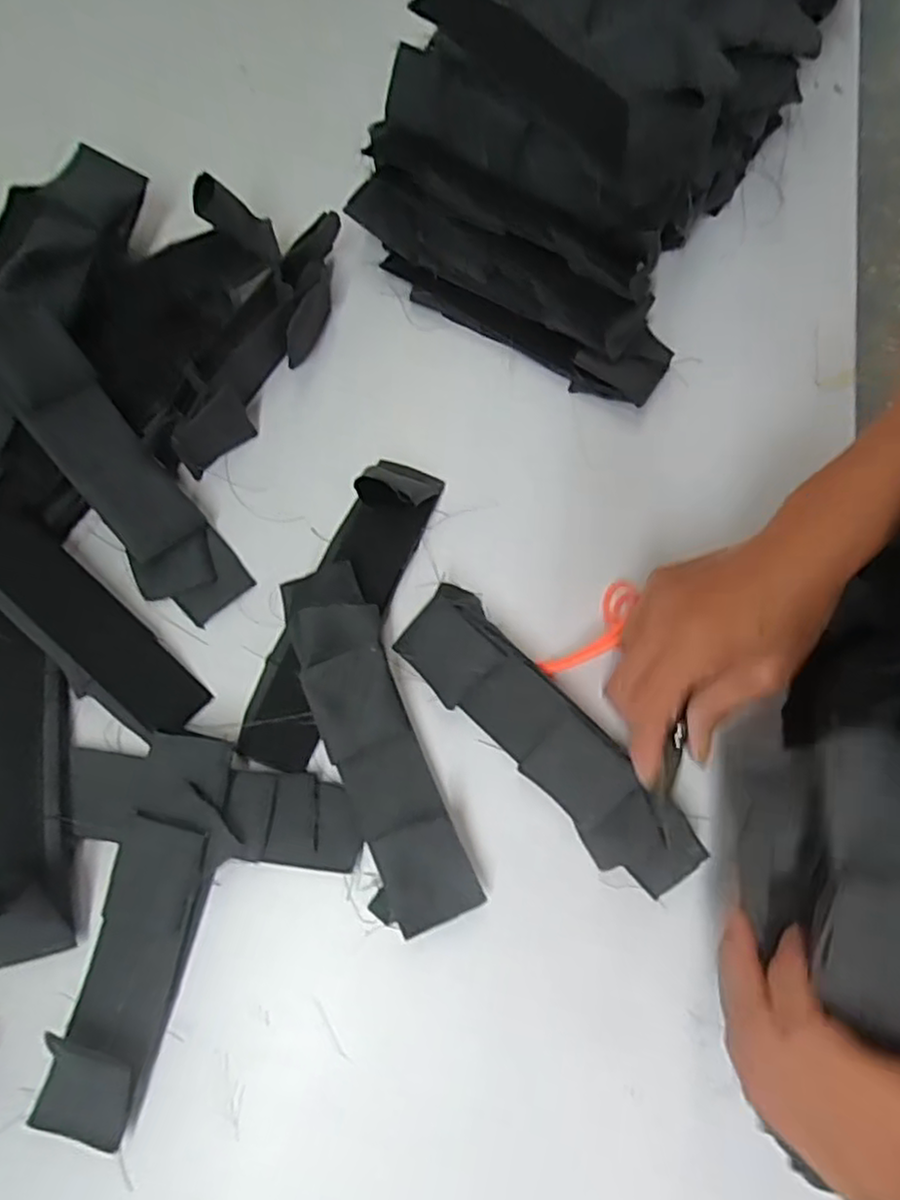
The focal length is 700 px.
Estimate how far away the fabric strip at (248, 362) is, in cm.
44.3
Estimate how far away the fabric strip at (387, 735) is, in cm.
38.3
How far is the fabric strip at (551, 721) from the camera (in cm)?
38.3
